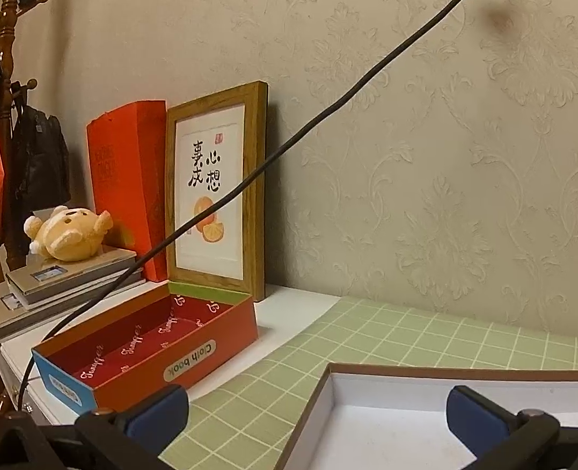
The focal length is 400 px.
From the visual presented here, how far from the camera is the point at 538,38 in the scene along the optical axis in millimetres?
371

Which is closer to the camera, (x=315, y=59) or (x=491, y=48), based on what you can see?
(x=491, y=48)

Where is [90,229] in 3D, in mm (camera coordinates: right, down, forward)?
(-411, -23, 761)

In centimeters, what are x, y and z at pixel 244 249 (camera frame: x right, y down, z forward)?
(-7.0, 2.2, 63.1)

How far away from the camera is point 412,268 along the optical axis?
546 millimetres

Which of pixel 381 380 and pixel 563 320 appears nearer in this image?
pixel 381 380

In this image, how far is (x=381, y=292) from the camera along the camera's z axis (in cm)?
58.6

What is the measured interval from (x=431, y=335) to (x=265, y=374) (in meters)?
0.20

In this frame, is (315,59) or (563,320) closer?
(563,320)

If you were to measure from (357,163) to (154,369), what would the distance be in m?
0.39

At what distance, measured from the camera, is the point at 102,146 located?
805 mm

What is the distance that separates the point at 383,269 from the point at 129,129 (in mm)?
551

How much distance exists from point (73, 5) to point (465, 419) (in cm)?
147.1

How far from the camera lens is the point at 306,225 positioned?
64.8 cm

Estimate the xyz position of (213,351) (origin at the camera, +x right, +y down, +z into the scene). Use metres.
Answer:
(-0.086, 0.127, 0.430)

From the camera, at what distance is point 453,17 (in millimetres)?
429

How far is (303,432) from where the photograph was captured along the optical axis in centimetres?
26.7

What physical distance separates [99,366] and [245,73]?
20.19 inches

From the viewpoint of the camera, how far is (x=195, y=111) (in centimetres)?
69.5

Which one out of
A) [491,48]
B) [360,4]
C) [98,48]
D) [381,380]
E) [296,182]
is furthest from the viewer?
[98,48]

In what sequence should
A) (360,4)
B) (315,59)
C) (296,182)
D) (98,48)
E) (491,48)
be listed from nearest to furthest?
(491,48)
(360,4)
(315,59)
(296,182)
(98,48)

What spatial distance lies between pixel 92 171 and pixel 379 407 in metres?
0.82

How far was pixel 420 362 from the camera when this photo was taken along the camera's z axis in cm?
39.8
